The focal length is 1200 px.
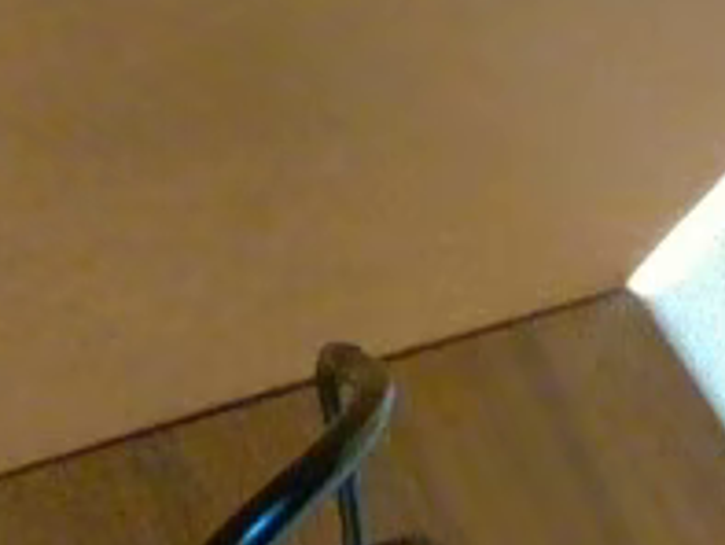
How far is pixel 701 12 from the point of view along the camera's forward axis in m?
0.412

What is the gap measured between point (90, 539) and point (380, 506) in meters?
0.124

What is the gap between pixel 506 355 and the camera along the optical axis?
0.575m

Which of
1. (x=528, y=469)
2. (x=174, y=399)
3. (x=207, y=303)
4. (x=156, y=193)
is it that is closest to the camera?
(x=156, y=193)

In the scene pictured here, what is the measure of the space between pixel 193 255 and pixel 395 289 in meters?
0.122

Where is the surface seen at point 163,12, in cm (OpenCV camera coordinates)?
(-4.7, -6.1, 27.7)

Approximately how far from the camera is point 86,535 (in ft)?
1.501

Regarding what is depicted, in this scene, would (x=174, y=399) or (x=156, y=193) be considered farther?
(x=174, y=399)

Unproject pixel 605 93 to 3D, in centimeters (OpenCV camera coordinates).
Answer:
(8.0, -6.0, 43.1)

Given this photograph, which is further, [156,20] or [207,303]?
[207,303]

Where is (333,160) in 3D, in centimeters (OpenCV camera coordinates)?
(-1.1, -3.5, 37.9)

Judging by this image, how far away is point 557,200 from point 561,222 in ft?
0.075

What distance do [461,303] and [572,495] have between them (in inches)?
3.81

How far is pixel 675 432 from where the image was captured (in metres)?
0.582

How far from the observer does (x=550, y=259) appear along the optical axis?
54.4 cm

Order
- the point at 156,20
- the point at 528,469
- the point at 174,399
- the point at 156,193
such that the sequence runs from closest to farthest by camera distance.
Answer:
the point at 156,20 → the point at 156,193 → the point at 174,399 → the point at 528,469

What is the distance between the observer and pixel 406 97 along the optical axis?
1.203 ft

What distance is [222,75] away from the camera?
0.310 metres

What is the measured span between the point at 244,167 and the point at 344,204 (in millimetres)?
61

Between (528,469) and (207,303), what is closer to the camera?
(207,303)

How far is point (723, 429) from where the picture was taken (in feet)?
1.942

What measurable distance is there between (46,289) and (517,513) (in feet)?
0.838

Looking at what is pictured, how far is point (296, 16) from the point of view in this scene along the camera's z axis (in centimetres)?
30.6
